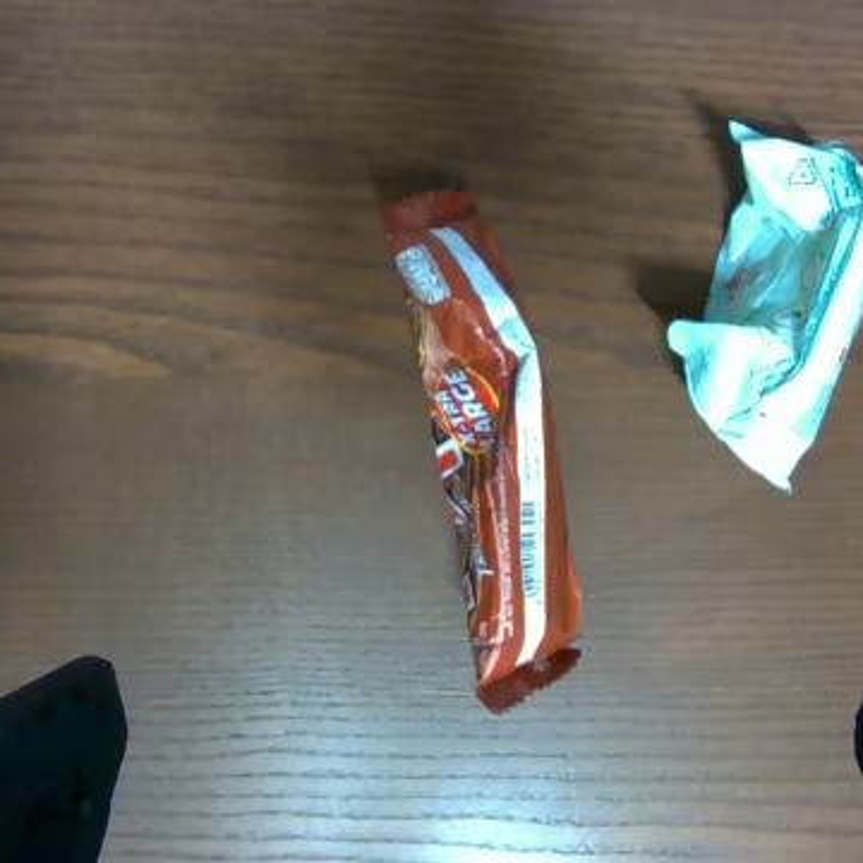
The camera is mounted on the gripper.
Which side of the teal packet located at 806,238 is the inner side, facing the brown snack bar, in the image, left or right?
Answer:
Left.
Which direction should the brown snack bar be nudged, left or right, to bring it sideways toward the teal packet located at 806,238 in the picture?
Answer:
Right.
